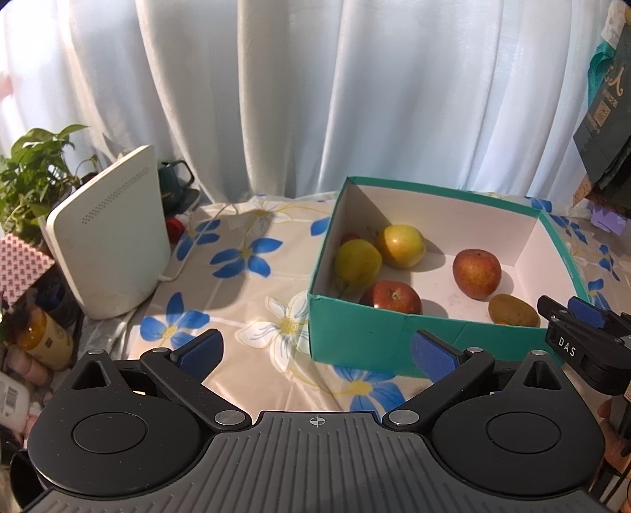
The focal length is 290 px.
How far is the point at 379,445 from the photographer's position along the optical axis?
0.051 metres

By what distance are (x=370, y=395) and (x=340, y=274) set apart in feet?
0.448

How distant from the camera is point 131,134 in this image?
0.459 m

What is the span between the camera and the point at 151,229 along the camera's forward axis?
1.212 feet

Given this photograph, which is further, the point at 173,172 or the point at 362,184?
the point at 173,172

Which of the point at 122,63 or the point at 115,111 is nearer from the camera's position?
the point at 122,63

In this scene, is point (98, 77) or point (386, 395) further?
point (98, 77)

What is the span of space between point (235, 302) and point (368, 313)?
0.196 m

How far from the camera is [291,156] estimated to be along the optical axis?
50.7 cm

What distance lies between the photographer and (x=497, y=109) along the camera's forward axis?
443 millimetres

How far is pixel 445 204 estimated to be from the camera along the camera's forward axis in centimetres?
35.8

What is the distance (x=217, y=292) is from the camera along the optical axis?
36.9 centimetres

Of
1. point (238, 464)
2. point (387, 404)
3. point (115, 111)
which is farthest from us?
point (115, 111)

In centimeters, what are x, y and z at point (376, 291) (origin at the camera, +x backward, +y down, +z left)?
(-29.2, 3.1, -6.1)

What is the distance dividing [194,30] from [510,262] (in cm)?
60.5

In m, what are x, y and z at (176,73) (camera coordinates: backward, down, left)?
(-0.346, -0.284, 0.212)

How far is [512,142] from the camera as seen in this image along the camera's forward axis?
0.478 meters

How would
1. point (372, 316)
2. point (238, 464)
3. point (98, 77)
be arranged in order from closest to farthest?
point (238, 464) < point (372, 316) < point (98, 77)

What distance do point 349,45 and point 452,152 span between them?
29.9 centimetres

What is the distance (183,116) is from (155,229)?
18.7cm

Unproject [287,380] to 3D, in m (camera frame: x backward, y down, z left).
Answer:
(-0.282, 0.122, 0.029)

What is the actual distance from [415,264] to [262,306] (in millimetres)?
204

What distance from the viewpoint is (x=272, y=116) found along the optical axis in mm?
435
